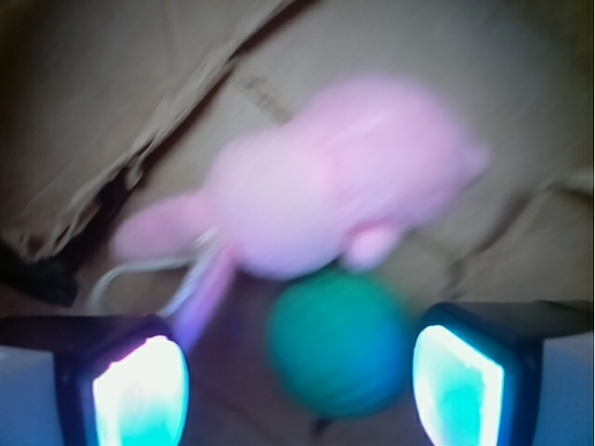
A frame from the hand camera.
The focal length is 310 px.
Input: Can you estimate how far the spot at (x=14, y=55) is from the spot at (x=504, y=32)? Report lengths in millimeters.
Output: About 172mm
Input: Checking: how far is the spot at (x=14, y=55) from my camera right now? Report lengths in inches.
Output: About 3.8in
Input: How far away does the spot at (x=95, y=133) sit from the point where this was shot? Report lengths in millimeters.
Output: About 97mm
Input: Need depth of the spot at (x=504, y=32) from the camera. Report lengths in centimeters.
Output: About 9.5cm
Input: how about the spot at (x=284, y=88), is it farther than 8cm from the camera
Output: Yep
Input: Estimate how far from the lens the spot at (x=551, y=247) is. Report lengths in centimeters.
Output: About 9.5cm
